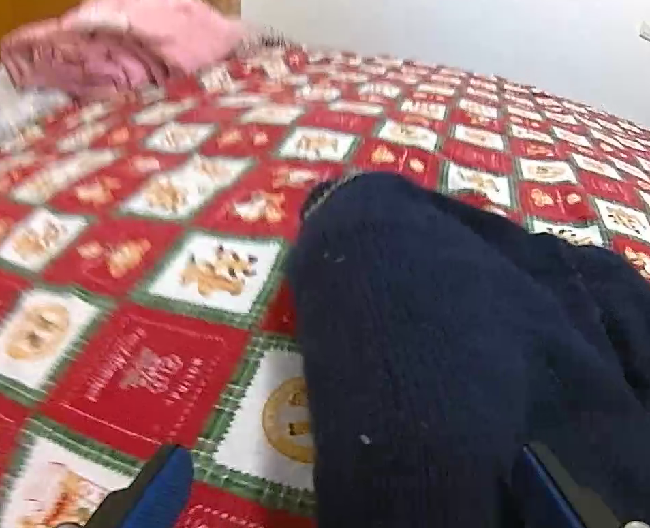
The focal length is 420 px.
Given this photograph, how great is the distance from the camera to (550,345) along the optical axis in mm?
158

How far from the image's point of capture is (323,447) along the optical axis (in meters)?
0.12

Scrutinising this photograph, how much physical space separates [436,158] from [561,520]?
1.558 feet

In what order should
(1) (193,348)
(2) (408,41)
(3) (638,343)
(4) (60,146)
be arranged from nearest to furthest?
(3) (638,343) → (1) (193,348) → (4) (60,146) → (2) (408,41)

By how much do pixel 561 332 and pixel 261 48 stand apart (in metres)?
1.34

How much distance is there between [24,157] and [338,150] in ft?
1.60

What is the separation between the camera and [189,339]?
23.2 centimetres

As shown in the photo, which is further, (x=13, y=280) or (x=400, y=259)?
(x=13, y=280)

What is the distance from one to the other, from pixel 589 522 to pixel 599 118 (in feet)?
4.17

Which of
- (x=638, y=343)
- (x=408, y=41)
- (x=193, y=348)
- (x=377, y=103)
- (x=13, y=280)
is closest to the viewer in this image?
(x=638, y=343)

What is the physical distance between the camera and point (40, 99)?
72.5 centimetres

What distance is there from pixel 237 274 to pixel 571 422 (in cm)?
22.2

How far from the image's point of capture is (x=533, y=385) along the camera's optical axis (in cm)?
14.2

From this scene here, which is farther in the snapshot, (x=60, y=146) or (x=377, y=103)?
(x=377, y=103)

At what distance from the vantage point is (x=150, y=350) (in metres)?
0.23

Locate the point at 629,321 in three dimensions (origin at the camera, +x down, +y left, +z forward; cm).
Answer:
(2.5, -16.3, 17.9)

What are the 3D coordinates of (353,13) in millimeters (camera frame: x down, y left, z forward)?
(-1218, -115, 1754)

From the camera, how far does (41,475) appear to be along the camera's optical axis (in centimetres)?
15.7

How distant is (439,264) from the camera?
6.91 inches

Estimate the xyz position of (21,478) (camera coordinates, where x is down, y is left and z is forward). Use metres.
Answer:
(0.103, 0.163, 0.154)

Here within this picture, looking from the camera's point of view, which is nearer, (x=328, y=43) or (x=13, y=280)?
(x=13, y=280)

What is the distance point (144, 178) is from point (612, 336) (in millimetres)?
438

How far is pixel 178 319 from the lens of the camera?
0.804ft
